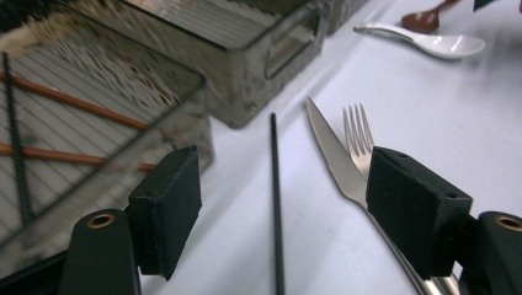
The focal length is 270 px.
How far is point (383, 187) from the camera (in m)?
0.091
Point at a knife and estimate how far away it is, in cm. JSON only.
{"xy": [349, 177], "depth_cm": 19.9}
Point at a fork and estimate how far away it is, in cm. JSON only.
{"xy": [357, 133], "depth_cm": 21.4}
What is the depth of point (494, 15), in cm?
36.2
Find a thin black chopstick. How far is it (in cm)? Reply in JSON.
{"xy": [280, 261], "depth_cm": 16.6}
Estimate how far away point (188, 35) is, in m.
0.175
